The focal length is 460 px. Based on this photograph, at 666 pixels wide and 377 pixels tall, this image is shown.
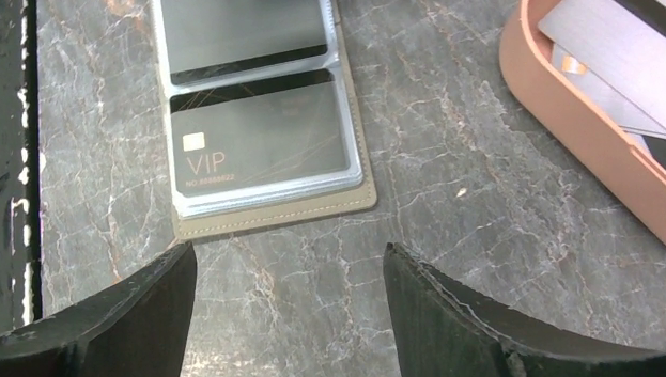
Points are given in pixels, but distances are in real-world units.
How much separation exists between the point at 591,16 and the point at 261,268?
0.206 m

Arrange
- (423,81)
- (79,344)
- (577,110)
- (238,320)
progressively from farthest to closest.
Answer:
1. (423,81)
2. (238,320)
3. (577,110)
4. (79,344)

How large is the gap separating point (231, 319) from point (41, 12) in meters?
0.215

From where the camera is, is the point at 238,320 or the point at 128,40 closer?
the point at 238,320

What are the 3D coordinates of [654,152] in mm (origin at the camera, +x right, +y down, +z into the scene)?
(148, -17, 226)

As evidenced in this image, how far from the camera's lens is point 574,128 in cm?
21.6

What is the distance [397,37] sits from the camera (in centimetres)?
25.5

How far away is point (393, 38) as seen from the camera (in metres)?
0.254

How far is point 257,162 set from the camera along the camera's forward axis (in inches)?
9.01

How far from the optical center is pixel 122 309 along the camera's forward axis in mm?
86

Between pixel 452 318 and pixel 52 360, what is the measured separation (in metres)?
0.066

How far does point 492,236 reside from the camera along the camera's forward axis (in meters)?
0.233

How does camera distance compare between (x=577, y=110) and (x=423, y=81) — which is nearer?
(x=577, y=110)

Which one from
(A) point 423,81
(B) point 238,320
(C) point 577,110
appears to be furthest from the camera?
(A) point 423,81

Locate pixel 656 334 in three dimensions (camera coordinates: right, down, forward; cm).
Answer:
(14.9, 6.8, 22.3)

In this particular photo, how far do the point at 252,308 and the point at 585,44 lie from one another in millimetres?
209

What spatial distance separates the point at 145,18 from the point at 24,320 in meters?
0.180

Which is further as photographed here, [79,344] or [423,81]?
[423,81]

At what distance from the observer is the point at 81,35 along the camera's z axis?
0.852 feet

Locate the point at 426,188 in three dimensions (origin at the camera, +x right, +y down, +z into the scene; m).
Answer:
(0.046, 0.000, 0.238)

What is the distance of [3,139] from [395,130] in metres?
0.219

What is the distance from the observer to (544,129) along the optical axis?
24.3 cm

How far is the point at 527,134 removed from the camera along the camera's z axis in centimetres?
24.3
